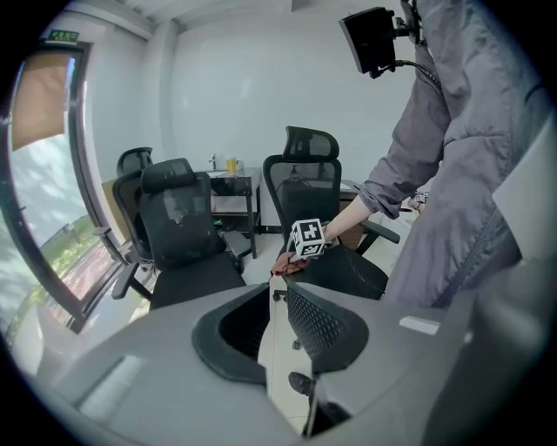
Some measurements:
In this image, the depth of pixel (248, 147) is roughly 50.3 in.
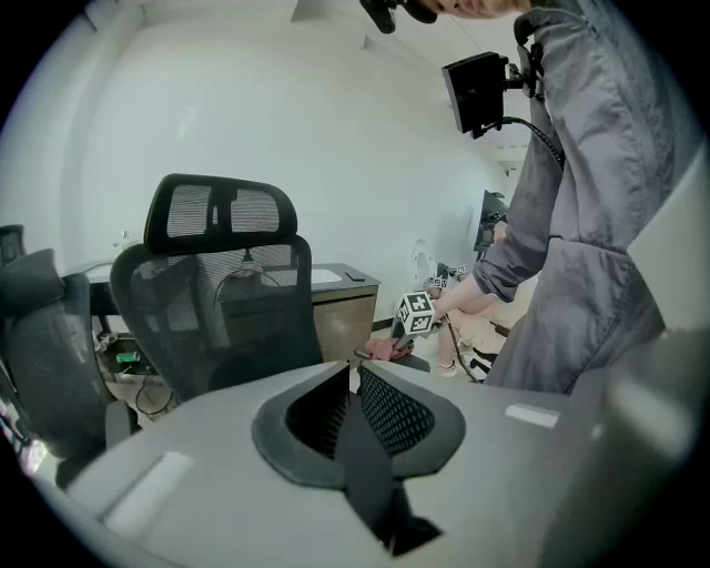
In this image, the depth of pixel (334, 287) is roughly 32.2 in.
